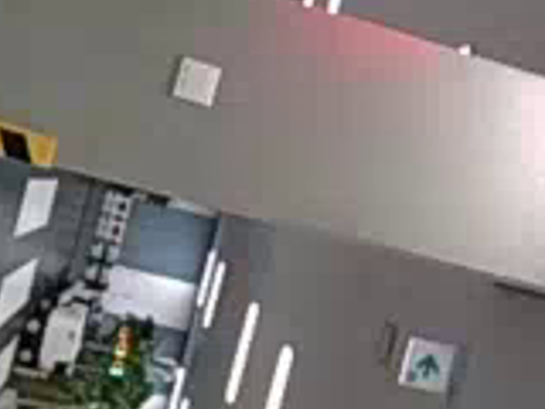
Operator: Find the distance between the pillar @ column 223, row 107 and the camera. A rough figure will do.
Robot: Depth: 221 centimetres.
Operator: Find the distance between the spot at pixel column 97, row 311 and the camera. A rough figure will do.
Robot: Depth: 663 centimetres.
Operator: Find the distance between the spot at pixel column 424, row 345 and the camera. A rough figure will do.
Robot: Depth: 331 centimetres.
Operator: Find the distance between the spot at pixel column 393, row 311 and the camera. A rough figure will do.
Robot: Depth: 413 centimetres.
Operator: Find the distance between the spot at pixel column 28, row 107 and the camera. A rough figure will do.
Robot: Depth: 212 centimetres.
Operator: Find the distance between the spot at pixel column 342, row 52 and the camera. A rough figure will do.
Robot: Depth: 227 centimetres.
